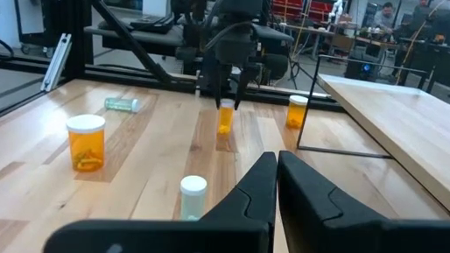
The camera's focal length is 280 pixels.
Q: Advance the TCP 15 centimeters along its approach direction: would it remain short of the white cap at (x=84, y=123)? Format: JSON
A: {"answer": true}
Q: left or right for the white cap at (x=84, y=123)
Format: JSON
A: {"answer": "left"}
